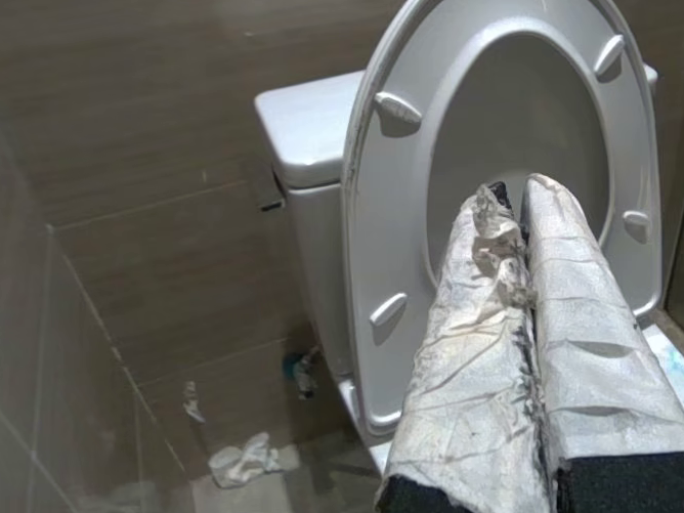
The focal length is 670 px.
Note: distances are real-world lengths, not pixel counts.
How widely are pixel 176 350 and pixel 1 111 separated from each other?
17.47 inches

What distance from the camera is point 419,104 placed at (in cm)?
59.3

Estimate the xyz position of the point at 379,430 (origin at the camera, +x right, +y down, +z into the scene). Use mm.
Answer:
(46, 196, 759)

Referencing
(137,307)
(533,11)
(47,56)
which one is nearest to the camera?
(533,11)

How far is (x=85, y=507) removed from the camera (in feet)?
2.398

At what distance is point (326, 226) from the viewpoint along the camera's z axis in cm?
67.8

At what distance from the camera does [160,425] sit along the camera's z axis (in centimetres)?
118.7

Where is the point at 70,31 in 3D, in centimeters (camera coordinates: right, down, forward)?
(-28.5, -24.2, 76.3)

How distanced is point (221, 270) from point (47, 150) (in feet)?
0.944

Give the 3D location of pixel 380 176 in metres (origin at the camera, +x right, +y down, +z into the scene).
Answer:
(0.039, -0.074, 0.616)

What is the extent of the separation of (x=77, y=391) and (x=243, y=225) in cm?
30.2

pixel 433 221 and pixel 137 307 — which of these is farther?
pixel 137 307

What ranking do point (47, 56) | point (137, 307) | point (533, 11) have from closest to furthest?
point (533, 11) → point (47, 56) → point (137, 307)

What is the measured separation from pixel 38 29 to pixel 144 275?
1.185ft

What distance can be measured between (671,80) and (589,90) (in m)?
0.482

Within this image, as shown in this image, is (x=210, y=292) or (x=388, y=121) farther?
(x=210, y=292)

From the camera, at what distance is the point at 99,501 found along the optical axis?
0.786 m

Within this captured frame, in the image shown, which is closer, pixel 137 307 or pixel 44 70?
pixel 44 70

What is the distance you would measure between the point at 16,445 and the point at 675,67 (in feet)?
3.266

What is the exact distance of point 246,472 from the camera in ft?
4.223

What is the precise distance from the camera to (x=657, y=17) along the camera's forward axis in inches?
36.68

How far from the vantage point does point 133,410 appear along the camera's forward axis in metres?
1.058

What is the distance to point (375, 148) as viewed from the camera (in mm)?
604
